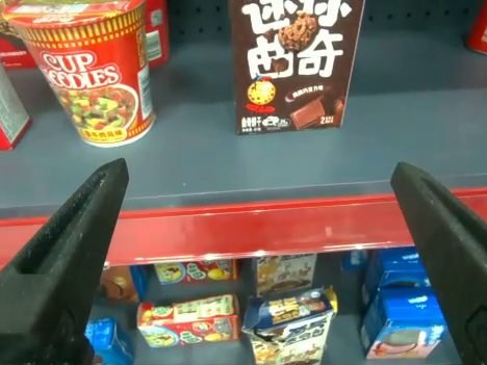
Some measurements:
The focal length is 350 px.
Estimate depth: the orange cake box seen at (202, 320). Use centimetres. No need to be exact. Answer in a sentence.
Relative to the camera, the orange cake box seen at (202, 320) sits at a depth of 51cm.

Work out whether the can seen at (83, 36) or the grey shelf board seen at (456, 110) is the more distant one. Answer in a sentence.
In this photo, of the can seen at (83, 36) and the grey shelf board seen at (456, 110), the more distant one is the grey shelf board.

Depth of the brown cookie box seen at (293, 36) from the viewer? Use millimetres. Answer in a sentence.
Relative to the camera, the brown cookie box seen at (293, 36) sits at a depth of 237mm.

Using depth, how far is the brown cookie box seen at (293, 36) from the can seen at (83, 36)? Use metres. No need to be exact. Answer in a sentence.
A straight line from the brown cookie box seen at (293, 36) to the can seen at (83, 36) would be 0.14m long.

